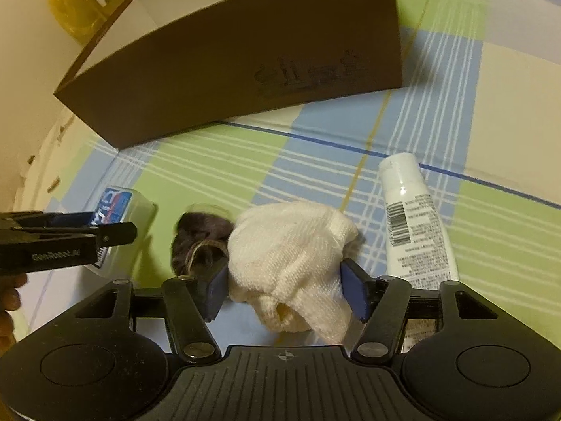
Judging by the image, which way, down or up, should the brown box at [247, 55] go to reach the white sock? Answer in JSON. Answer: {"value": "down"}
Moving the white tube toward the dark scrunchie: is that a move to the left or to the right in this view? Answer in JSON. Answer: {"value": "left"}
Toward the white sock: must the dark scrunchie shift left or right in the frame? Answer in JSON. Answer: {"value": "right"}
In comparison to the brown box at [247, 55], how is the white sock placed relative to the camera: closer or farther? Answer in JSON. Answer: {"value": "closer"}
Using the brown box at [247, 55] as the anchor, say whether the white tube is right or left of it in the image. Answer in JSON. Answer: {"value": "right"}
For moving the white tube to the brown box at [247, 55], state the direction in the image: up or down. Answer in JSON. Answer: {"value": "up"}
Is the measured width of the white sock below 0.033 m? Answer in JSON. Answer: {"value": false}
